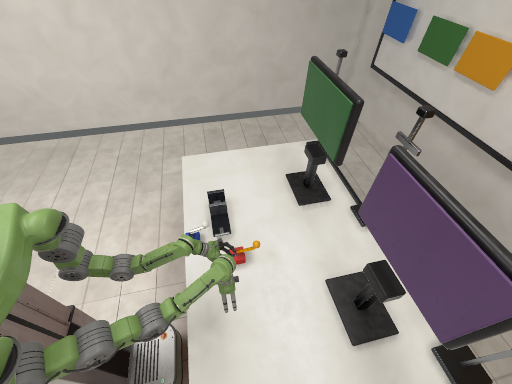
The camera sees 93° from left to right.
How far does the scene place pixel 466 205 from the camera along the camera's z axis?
2520 mm

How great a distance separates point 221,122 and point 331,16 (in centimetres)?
217.5

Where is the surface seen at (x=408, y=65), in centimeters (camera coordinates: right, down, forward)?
(176.7, -146.6, 283.0)

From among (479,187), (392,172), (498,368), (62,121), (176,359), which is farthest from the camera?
(62,121)

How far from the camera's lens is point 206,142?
3.622 m

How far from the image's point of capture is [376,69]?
333.1cm

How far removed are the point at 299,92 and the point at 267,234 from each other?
3293 millimetres

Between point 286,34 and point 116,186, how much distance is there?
309.3 centimetres

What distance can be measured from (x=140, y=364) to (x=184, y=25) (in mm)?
3614

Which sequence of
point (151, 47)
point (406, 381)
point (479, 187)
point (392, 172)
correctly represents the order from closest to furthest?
point (392, 172) → point (406, 381) → point (479, 187) → point (151, 47)

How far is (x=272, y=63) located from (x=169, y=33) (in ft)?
4.875

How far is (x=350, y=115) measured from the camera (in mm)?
1169

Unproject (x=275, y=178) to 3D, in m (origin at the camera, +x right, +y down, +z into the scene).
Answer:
(0.160, -0.110, 1.998)

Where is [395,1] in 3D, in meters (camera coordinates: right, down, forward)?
(1.637, -2.235, 2.865)

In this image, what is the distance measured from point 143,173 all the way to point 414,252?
3.095m

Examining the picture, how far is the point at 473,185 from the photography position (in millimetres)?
2421

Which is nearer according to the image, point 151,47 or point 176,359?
point 176,359

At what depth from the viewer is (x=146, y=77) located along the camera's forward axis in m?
3.481

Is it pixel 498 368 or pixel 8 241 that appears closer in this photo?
pixel 8 241

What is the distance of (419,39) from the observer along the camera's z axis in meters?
2.641

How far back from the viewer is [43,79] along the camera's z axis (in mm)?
3225

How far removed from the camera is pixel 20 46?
2931 millimetres

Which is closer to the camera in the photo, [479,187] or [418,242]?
[418,242]
